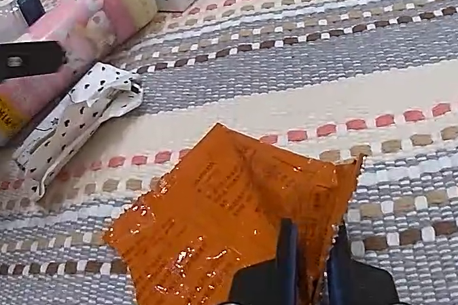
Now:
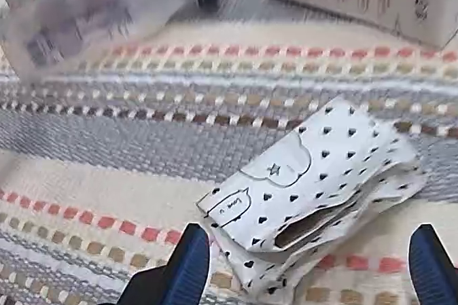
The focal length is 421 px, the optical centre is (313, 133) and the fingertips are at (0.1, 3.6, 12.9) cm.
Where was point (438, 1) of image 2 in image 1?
out of view
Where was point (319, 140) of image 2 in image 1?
[81, 95]
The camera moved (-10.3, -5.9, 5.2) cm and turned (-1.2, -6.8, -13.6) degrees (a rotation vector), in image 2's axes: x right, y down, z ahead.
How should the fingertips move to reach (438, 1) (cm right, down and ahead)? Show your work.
Same point in image 1: out of view, so can't triangulate
Depth ~ 20.6 cm
Right of the camera ~ 6.6 cm
Down from the camera ~ -6.9 cm
From the fingertips = (right, down, depth) - fingertips = (6.6, -6.9, 20.6) - (0.1, 3.6, 12.9) = (6.5, -10.5, 7.7) cm
If I closed now, would that point be between the fingertips? no
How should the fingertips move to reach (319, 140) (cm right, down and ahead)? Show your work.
Same point in image 1: (81, 95)
Lens distortion: too large to triangulate
Depth ~ 18.1 cm
Right of the camera = (x - centre x) * depth / focal length = (319 - 313) * 18.1 / 421 = 0.3 cm
Down from the camera = (y - centre y) * depth / focal length = (140 - 133) * 18.1 / 421 = 0.3 cm
From the fingertips = (right, down, depth) - fingertips = (0.3, 0.3, 18.1) - (0.1, 3.6, 12.9) = (0.2, -3.3, 5.2) cm
If I closed now, would that point be between the fingertips? no
